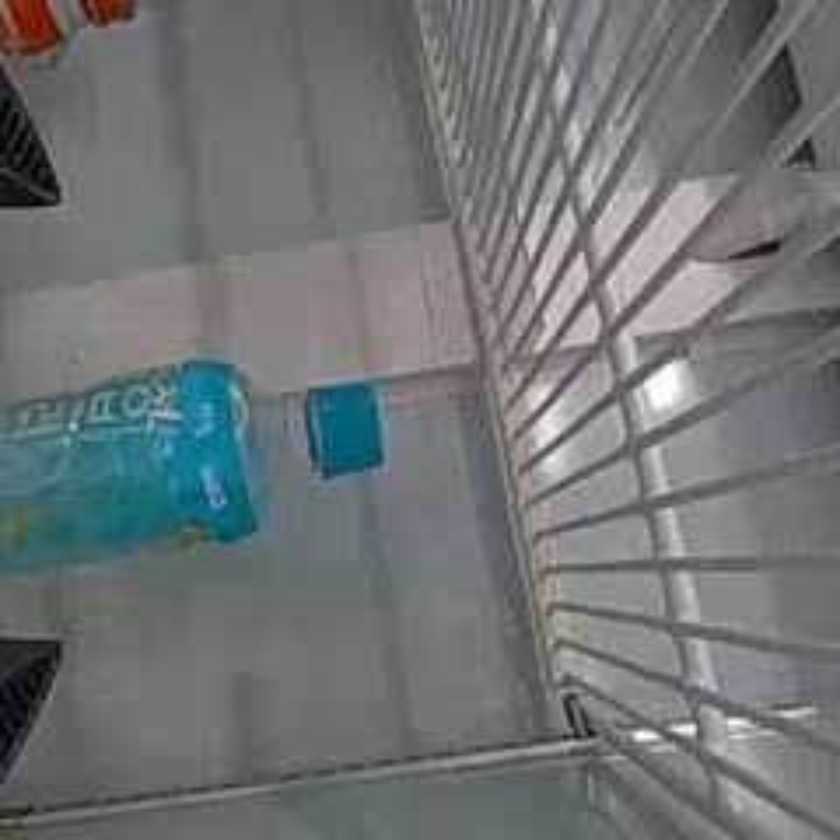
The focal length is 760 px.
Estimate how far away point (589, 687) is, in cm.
31.7
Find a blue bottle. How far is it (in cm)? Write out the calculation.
Pixel: (54, 481)
Edge pixels: (6, 408), (31, 567)
Apparent size = sqrt((31 - 6)^2 + (567 - 408)^2) = 161 px
Real size ≈ 5.2 cm
Distance from the camera = focal length * real size / apparent size = 760 * 5.2 / 161 = 24.5 cm
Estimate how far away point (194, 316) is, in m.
0.421
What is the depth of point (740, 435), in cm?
39.9
